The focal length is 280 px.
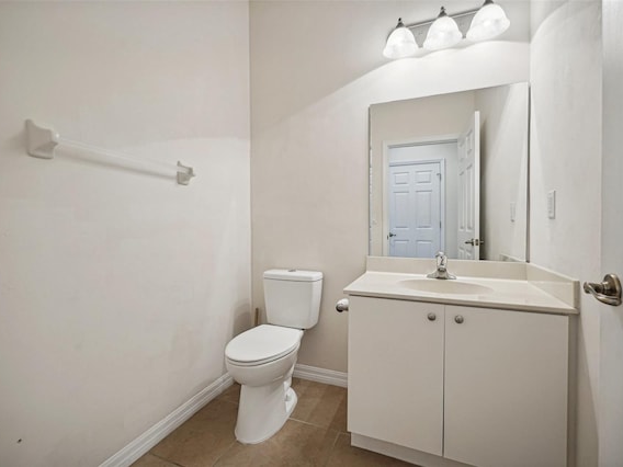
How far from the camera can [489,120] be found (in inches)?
59.6

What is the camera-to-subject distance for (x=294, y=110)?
197cm

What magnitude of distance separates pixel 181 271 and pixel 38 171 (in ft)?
2.44

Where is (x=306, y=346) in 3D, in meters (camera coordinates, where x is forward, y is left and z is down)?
(1.98, 0.03, 0.80)

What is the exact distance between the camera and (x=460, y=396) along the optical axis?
112 centimetres

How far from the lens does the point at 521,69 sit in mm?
1445

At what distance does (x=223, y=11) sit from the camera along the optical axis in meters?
1.83

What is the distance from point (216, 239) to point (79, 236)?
0.76 meters

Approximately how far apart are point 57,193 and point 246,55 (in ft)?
5.30

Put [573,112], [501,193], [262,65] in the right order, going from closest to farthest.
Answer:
[573,112] < [501,193] < [262,65]

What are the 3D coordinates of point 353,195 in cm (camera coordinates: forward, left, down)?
(182, -27, -24)

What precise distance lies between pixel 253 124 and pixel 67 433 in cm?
193

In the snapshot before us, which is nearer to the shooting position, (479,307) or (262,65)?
(479,307)

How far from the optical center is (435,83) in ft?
5.29

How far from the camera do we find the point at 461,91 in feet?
5.11

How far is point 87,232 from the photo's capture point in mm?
1121

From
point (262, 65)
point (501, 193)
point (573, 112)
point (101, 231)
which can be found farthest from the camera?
point (262, 65)

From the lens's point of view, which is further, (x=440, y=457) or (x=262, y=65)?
(x=262, y=65)

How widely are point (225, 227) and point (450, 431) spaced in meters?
1.60

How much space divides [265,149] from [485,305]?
167 centimetres

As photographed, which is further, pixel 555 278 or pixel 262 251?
pixel 262 251

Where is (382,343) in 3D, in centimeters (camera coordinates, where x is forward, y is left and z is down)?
(125, -32, 49)

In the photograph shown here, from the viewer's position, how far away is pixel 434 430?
3.82 ft
